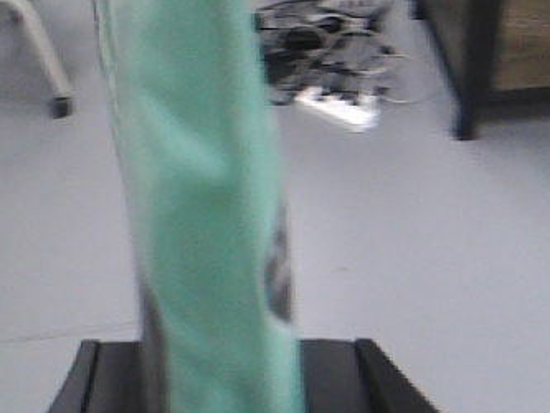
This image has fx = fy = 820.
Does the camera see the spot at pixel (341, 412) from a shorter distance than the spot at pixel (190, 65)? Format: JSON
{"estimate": false}
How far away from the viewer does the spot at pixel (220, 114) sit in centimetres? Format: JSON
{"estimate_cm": 6.8}
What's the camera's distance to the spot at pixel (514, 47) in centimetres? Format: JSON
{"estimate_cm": 181.7}
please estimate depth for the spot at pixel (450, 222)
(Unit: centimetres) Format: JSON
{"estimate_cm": 175.3}
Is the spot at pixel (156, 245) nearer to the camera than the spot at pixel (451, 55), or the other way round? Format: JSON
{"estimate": "spot at pixel (156, 245)"}
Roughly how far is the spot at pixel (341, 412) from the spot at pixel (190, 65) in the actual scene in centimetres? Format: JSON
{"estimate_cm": 4.8}
